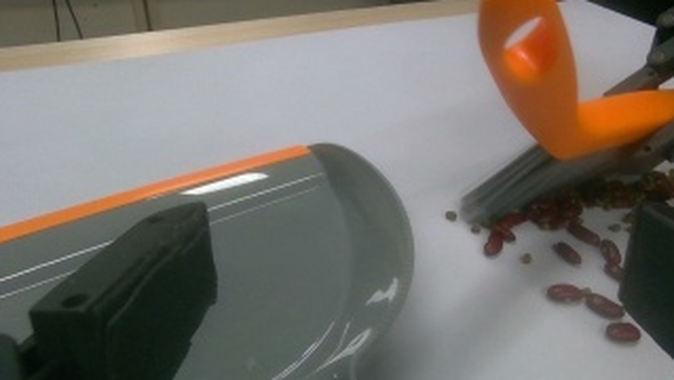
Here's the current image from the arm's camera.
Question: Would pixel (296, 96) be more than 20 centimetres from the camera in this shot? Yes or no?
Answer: Yes.

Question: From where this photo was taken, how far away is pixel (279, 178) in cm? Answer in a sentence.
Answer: Measured from the camera, pixel (279, 178) is 24.8 centimetres away.

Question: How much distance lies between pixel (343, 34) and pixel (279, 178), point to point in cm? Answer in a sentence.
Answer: The vector from pixel (343, 34) to pixel (279, 178) has a length of 22.8 centimetres.

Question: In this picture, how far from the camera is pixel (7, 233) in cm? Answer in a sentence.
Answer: The distance between the lens and pixel (7, 233) is 20.3 centimetres.

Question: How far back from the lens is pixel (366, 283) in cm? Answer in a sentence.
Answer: The distance from the camera to pixel (366, 283) is 20.1 centimetres.

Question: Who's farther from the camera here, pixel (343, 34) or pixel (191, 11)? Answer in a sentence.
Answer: Of pixel (343, 34) and pixel (191, 11), the more distant from the viewpoint is pixel (191, 11).

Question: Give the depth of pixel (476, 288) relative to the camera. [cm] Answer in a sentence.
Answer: Pixel (476, 288) sits 20.3 centimetres from the camera.

